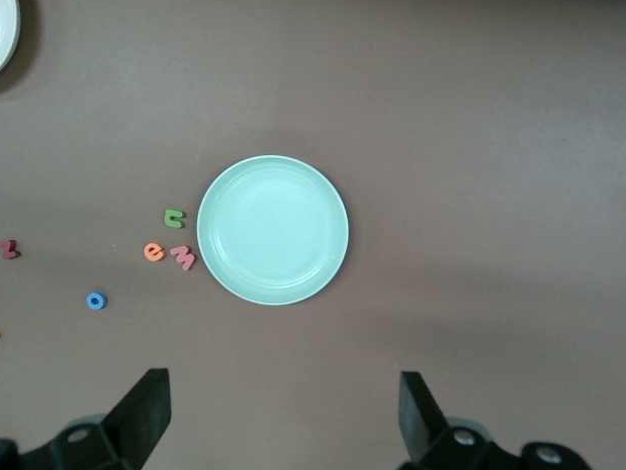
Farther one, the spot at (x=268, y=169) or the spot at (x=70, y=359)? The spot at (x=70, y=359).
Give me the range from the camera to the spot at (x=365, y=256). [inches] 21.1 inches.
What's the depth to the spot at (x=602, y=411) in inches? 21.9 inches.
